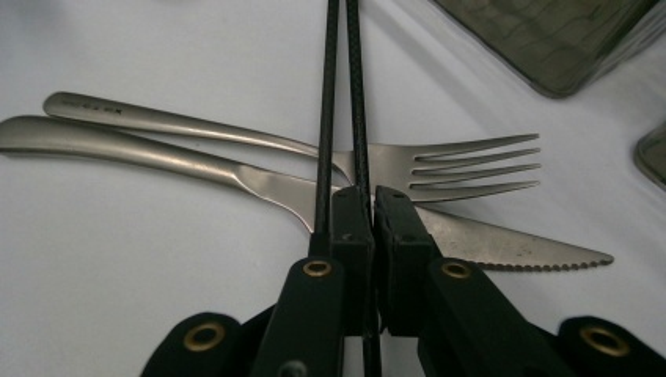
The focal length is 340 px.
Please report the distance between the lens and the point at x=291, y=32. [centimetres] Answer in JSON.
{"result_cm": 16}
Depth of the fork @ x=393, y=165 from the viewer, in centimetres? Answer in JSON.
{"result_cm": 12}
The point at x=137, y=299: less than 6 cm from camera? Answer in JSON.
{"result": false}
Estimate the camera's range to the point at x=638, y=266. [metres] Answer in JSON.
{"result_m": 0.11}
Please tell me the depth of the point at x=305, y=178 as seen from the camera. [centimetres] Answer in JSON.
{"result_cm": 13}
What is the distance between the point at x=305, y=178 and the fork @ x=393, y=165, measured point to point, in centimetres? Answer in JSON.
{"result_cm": 3}
